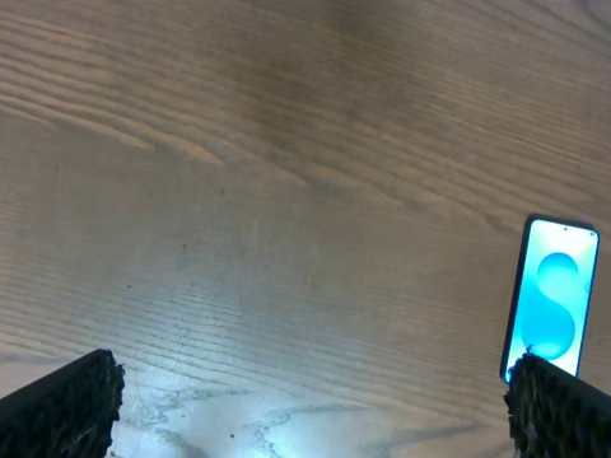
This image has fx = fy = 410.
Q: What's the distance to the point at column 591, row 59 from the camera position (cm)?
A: 39.6
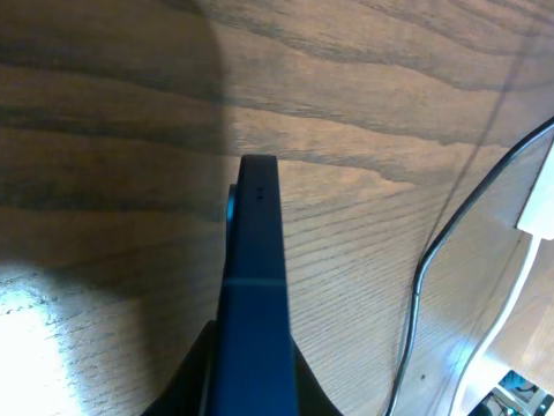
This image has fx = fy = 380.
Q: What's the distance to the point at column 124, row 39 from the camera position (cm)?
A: 7.5
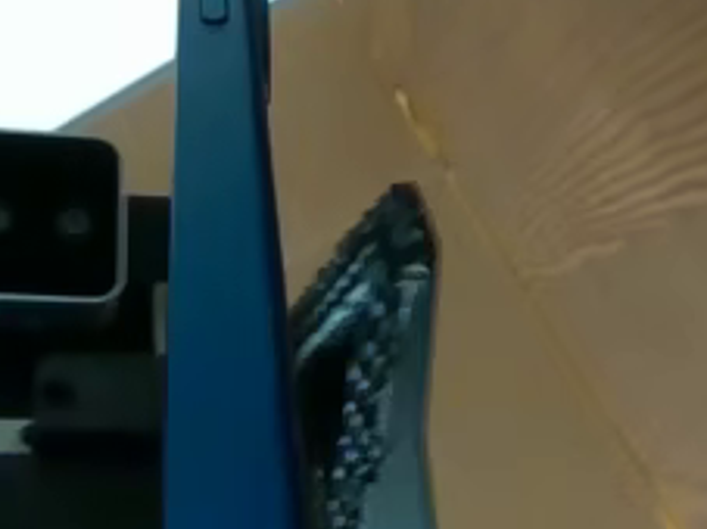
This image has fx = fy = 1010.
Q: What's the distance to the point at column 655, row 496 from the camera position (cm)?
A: 94.7
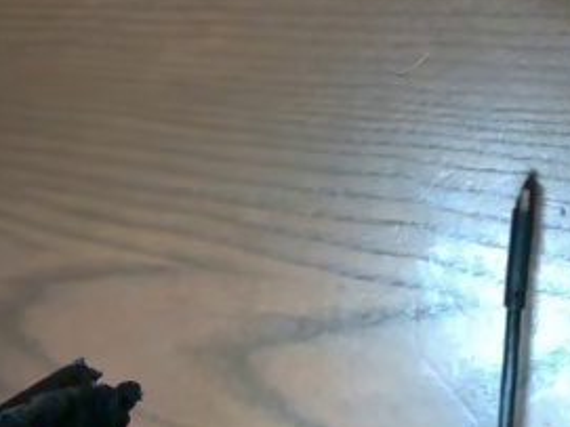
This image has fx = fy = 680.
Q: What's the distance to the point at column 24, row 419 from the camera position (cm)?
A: 8.7
